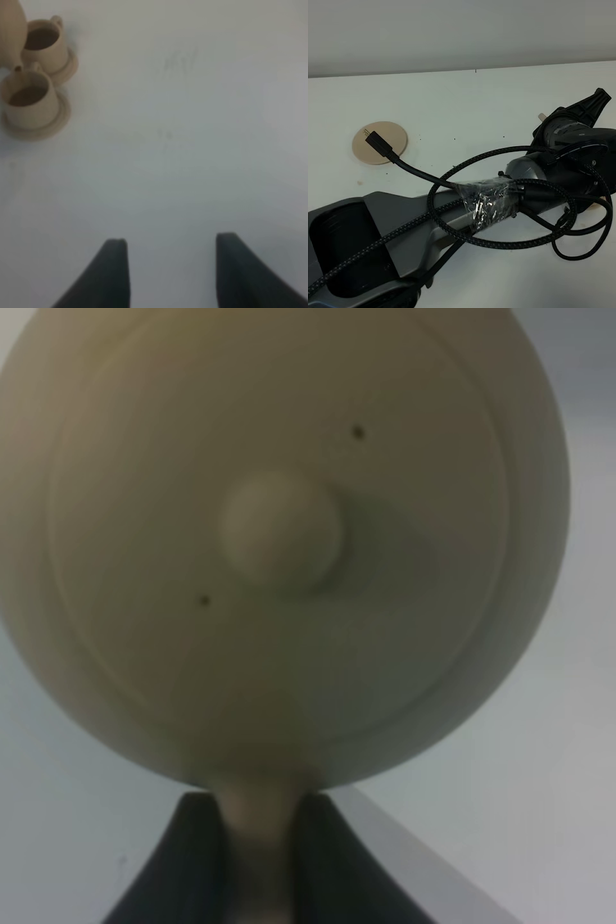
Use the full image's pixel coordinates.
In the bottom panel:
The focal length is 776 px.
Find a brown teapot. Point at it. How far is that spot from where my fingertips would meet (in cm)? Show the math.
Where the fingertips would meet: at (264, 810), depth ≈ 12.4 cm
Brown teapot: at (275, 539), depth ≈ 9.6 cm
Ahead = object depth - fingertip depth = 9.6 - 12.4 = -2.8 cm
Right of the fingertips ≈ 0.1 cm
Down from the fingertips ≈ -4.0 cm
Straight-line distance = √(ahead² + right² + down²) = √((-2.8)² + 0.1² + (-4.0)²) = 4.9 cm
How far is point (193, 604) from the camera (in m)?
0.10
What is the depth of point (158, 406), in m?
0.09
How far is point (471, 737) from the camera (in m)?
0.32
